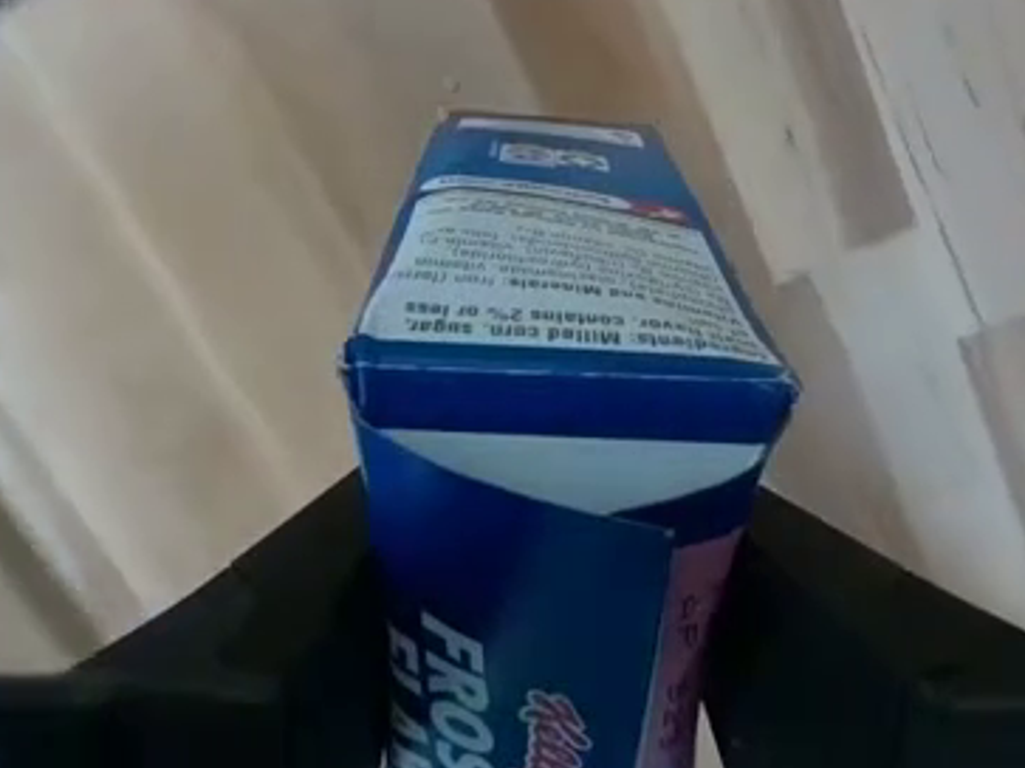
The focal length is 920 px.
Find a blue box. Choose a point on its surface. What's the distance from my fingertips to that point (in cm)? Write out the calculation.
Where the fingertips would meet: at (551, 498), depth ≈ 11.0 cm
Blue box: at (568, 382), depth ≈ 7.3 cm
Ahead = object depth − fingertip depth = 7.3 − 11.0 = -3.7 cm
Right of the fingertips ≈ -0.2 cm
Down from the fingertips ≈ -1.6 cm
Total distance = √(ahead² + right² + down²) = √((-3.7)² + (-0.2)² + (-1.6)²) = 4.0 cm
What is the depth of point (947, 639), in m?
0.06
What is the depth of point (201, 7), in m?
0.27
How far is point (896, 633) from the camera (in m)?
0.06
